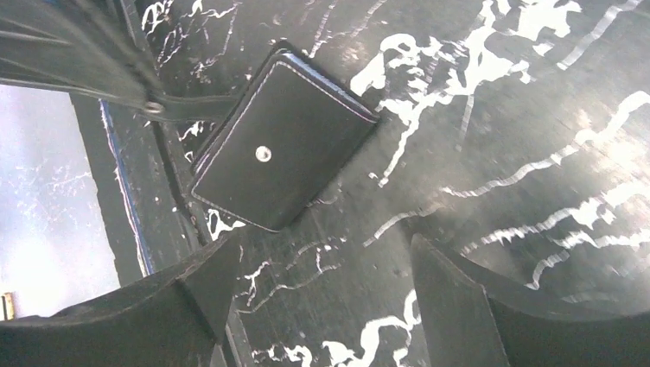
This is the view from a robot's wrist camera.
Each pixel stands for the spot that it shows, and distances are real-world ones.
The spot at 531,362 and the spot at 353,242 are 180 mm apart.
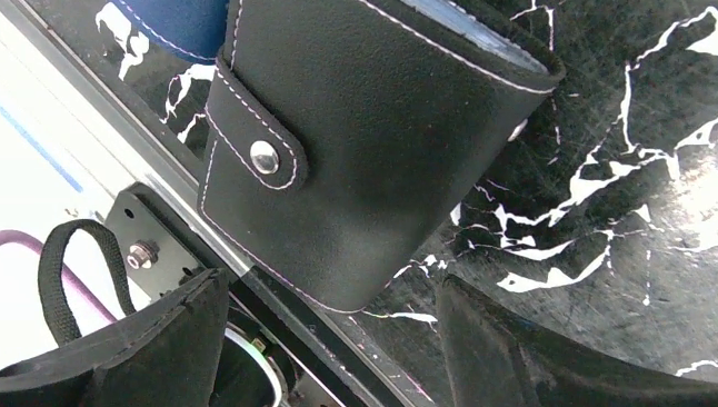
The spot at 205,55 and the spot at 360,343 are 140 mm apart.
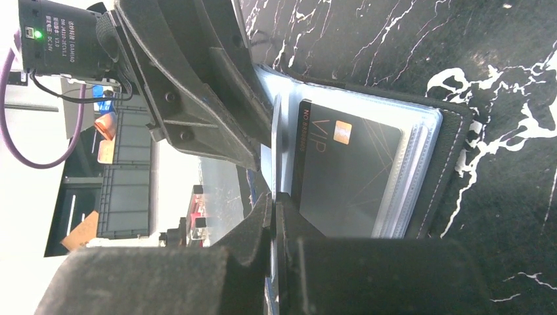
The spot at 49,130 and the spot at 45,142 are 122 mm apart.
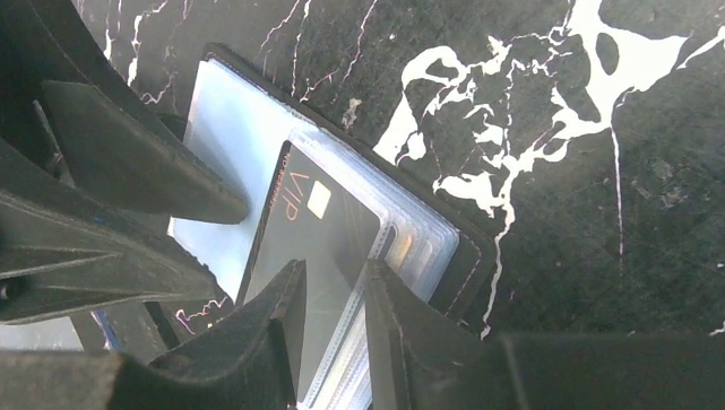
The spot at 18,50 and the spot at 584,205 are 192 mm apart.
